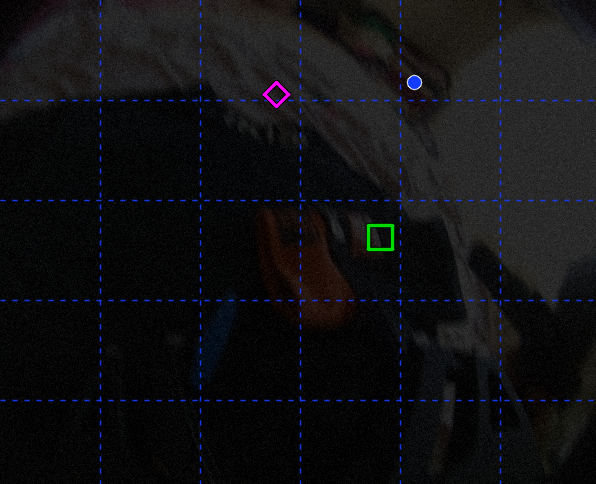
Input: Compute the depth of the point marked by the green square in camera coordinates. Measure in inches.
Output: 7.8 inches.
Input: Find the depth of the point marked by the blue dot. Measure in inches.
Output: 49.1 inches.
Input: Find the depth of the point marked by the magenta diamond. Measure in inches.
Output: 10.3 inches.
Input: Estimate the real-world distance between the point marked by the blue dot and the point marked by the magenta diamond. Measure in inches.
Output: 64.6 inches.
